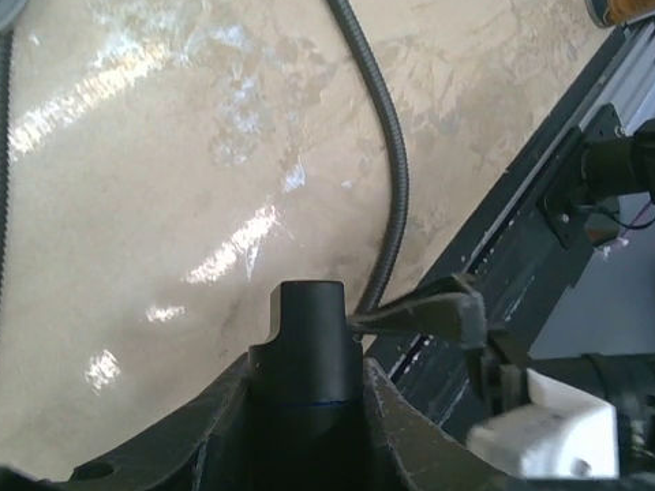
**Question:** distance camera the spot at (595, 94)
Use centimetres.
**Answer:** 63.7

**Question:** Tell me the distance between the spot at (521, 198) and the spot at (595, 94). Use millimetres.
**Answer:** 201

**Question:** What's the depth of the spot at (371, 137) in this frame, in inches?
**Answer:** 16.9

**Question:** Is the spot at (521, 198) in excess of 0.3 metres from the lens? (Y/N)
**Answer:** Y

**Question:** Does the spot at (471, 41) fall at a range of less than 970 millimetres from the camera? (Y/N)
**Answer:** Y

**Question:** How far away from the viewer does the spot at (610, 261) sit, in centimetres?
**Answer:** 63.1

